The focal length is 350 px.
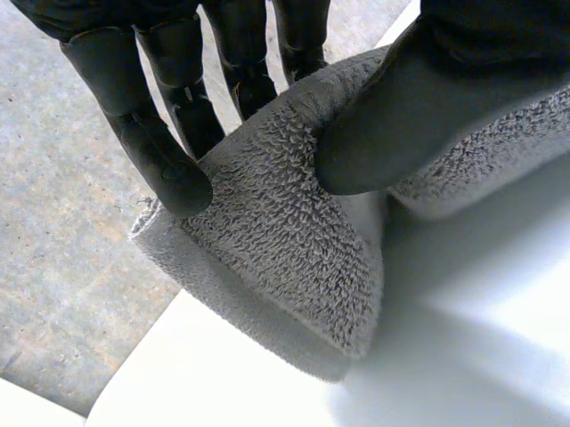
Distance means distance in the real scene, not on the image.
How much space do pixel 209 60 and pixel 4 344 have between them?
0.55 meters

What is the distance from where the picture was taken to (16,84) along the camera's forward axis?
50.0 centimetres

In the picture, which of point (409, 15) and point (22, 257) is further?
point (409, 15)

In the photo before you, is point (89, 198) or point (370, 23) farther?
point (370, 23)

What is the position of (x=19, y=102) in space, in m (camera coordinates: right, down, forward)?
(-0.387, -0.165, 0.502)

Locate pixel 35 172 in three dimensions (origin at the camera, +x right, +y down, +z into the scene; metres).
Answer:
(-0.373, -0.066, 0.515)

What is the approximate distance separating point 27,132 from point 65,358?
0.35m

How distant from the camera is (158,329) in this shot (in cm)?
55.7

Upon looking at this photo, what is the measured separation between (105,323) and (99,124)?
1.050 ft

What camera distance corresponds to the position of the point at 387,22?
0.76 metres

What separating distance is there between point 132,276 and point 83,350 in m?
0.14

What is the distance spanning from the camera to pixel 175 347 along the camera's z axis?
0.45 metres

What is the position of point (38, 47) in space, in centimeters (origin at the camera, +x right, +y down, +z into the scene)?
(-36.2, -24.8, 50.8)

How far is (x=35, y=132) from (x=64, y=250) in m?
0.18

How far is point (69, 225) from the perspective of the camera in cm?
53.6

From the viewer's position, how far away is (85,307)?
0.55 metres

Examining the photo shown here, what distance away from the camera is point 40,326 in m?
0.53

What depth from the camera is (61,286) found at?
536mm

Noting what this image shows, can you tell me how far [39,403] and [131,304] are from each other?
0.18m

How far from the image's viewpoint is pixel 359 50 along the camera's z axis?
0.74m

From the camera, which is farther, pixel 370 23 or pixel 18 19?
pixel 370 23
